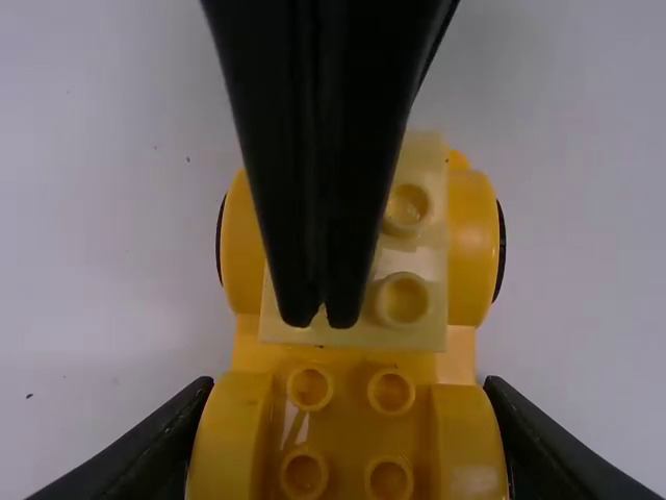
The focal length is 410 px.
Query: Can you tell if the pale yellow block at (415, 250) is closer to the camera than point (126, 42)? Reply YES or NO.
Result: YES
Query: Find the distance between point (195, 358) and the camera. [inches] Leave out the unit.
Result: 4.1
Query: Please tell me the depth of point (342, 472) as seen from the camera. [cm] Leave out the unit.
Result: 7.5
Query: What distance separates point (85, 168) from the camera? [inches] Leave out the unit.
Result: 4.7
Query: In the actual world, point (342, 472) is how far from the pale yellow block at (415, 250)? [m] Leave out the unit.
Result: 0.043
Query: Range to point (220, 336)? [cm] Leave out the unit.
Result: 10.6
